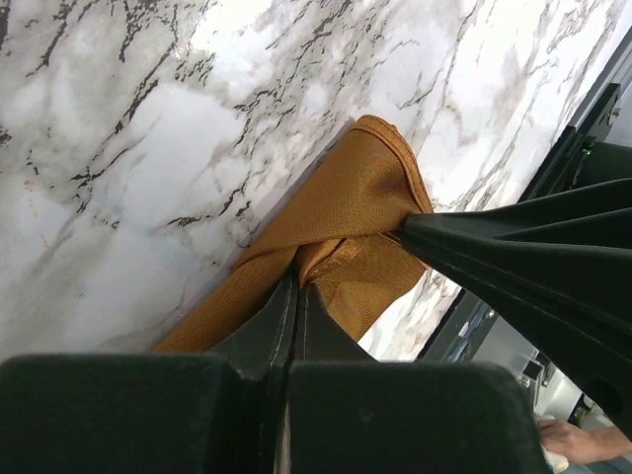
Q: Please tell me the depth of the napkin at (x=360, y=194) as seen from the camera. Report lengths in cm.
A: Roughly 14.0 centimetres.
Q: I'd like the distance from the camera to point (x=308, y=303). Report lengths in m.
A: Roughly 0.114 metres.
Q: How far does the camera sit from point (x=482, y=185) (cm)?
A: I'd estimate 27.1 centimetres.
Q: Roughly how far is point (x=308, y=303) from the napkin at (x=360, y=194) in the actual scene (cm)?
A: Somewhere around 4.7 centimetres.
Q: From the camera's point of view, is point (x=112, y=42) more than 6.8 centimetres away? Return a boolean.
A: true
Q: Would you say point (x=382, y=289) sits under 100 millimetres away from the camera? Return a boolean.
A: false
